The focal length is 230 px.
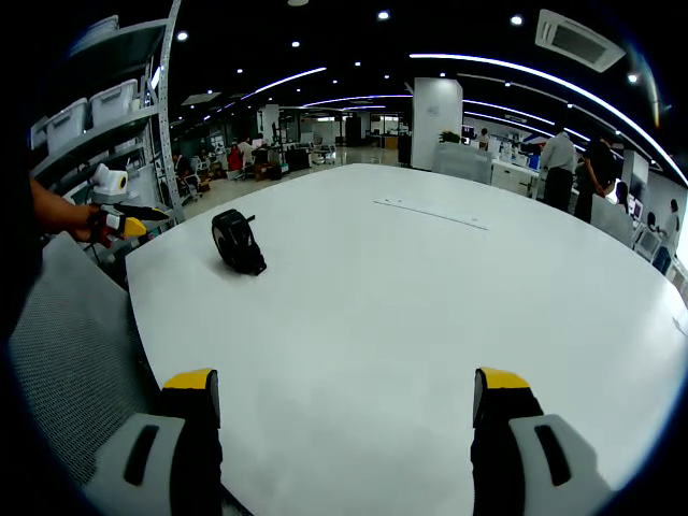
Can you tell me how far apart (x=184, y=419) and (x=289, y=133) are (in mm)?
6496

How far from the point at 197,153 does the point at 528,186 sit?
289.81 inches

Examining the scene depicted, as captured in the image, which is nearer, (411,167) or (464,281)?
(464,281)

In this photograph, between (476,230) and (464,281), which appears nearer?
(464,281)

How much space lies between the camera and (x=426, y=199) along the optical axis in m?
0.61

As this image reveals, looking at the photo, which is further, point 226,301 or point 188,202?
point 188,202

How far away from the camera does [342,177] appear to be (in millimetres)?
858

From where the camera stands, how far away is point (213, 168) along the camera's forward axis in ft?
15.38

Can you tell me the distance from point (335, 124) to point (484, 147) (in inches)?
152.99

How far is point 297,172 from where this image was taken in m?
4.54

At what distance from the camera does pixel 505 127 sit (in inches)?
174.14

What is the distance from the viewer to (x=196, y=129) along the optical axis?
4577mm

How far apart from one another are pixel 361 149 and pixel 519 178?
426.0cm

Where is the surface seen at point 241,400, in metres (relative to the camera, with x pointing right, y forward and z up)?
(-0.093, 0.159, -0.118)

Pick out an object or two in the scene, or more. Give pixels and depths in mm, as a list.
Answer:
- tape measure [237,242]: 297 mm

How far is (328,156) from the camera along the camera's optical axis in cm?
514.9

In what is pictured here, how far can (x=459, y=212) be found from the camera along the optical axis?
52.6 cm

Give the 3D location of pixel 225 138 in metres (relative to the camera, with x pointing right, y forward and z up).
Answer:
(-3.490, 5.069, 3.661)
